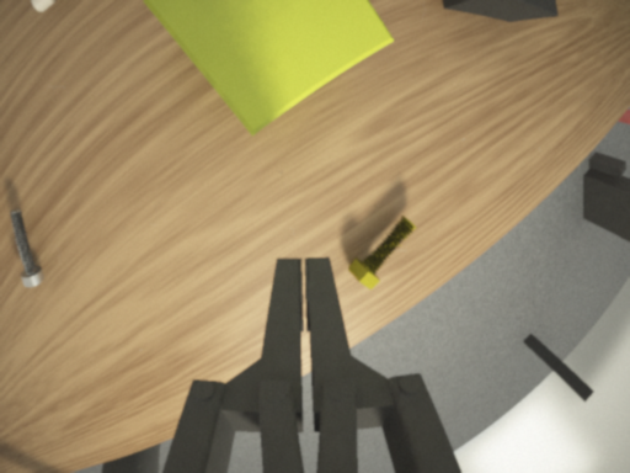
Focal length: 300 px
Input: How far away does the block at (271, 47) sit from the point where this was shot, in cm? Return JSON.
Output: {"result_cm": 7.5}
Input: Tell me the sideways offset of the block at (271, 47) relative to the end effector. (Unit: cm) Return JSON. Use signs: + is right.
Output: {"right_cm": -0.8}
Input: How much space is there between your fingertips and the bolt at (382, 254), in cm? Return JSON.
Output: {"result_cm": 8.1}
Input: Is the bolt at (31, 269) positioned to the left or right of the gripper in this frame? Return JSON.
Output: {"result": "left"}
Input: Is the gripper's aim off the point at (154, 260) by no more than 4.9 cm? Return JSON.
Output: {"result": false}
